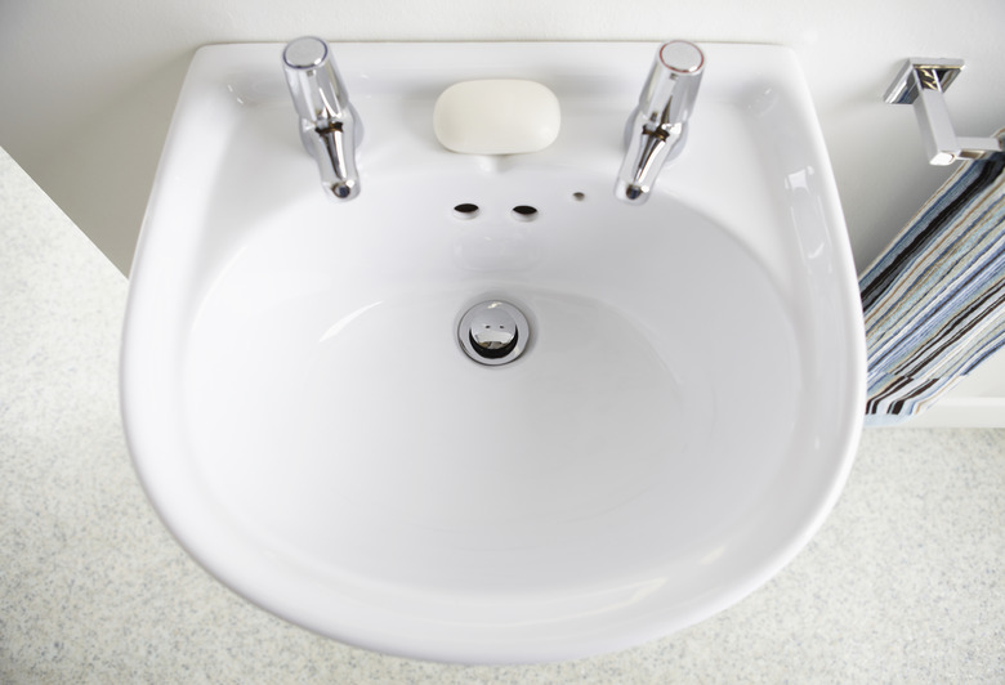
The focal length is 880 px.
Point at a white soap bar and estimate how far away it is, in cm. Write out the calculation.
Location: (496, 116)
Edges: (433, 119), (561, 115)
Apparent span = √((561 - 433)² + (119 - 115)²) = 128 px
True span ≈ 8.8 cm
Distance from the camera = focal length × true span / apparent span = 880 × 8.8 / 128 = 60.5 cm
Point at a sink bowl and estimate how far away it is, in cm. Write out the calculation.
Location: (540, 441)
Edges: (123, 353), (860, 353)
Apparent span = 860 - 123 = 737 px
True span ≈ 52.0 cm
Distance from the camera = focal length × true span / apparent span = 880 × 52.0 / 737 = 62.1 cm
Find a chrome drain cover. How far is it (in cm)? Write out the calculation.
Location: (494, 332)
Edges: (458, 332), (530, 332)
Apparent span = 530 - 458 = 72 px
True span ≈ 5.7 cm
Distance from the camera = focal length × true span / apparent span = 880 × 5.7 / 72 = 69.7 cm
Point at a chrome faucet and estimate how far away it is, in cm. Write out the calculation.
Location: (324, 115)
Edges: (302, 37), (349, 198)
Apparent span = √((349 - 302)² + (198 - 37)²) = 168 px
True span ≈ 11.0 cm
Distance from the camera = focal length × true span / apparent span = 880 × 11.0 / 168 = 57.6 cm
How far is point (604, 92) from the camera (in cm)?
64.9
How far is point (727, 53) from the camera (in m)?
0.64
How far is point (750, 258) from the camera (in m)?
0.60
